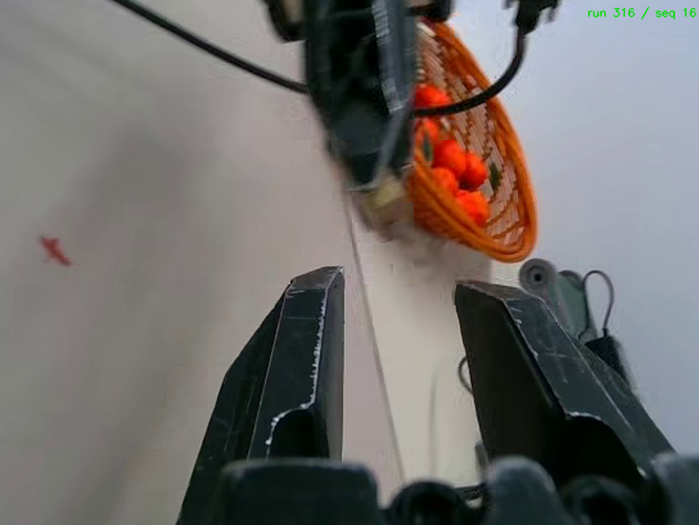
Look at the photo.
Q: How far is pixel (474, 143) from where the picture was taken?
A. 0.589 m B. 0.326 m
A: A
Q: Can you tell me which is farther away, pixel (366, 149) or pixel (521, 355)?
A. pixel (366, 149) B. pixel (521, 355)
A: A
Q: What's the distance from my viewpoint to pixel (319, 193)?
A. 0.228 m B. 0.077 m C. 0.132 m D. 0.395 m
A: D
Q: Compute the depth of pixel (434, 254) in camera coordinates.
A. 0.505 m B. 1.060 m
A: A
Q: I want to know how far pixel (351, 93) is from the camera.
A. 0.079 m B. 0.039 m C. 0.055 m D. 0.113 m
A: D
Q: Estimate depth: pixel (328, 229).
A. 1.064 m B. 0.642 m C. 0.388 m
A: C
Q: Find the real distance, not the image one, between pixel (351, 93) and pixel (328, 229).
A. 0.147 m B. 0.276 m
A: B
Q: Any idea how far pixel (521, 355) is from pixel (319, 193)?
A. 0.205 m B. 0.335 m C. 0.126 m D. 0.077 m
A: B
